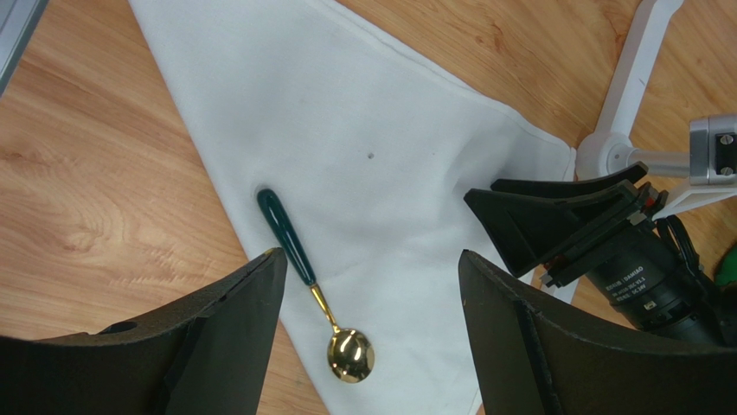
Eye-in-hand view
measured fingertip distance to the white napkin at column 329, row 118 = 17cm
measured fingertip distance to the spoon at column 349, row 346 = 21cm
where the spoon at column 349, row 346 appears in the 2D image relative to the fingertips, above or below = below
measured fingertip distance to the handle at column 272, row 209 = 15cm
